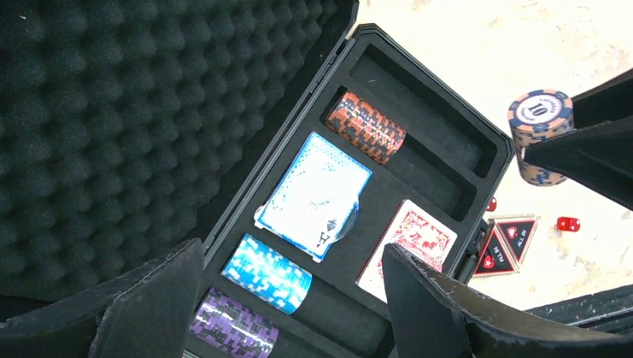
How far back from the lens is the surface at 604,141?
23.0 cm
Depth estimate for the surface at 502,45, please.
45.4 cm
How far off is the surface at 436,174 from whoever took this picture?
37.6 cm
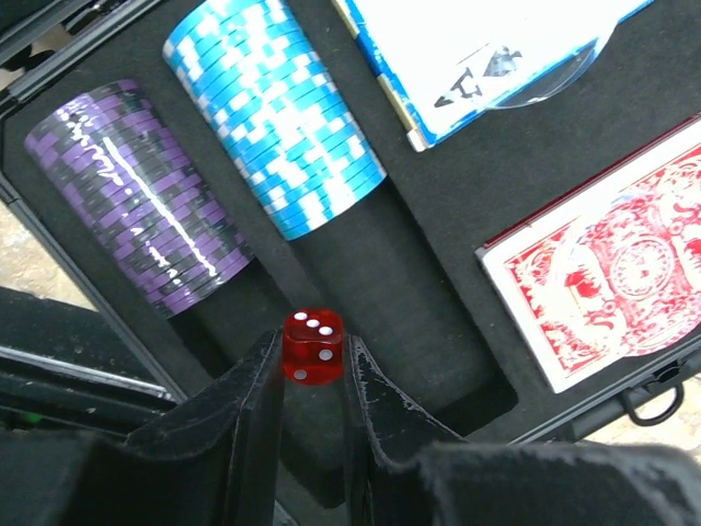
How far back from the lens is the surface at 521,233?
16.1 cm
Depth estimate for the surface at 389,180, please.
16.2 cm
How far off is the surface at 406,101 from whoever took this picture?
14.1 cm
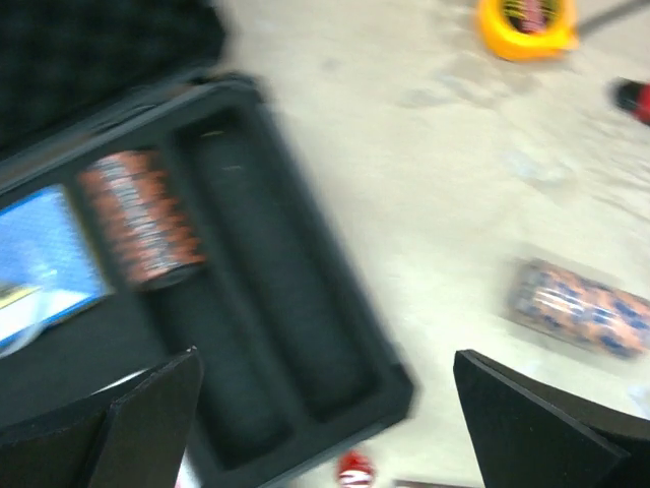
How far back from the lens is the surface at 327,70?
29.8 cm
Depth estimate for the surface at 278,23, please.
30.2 cm
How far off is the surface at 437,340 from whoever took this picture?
27.9 cm
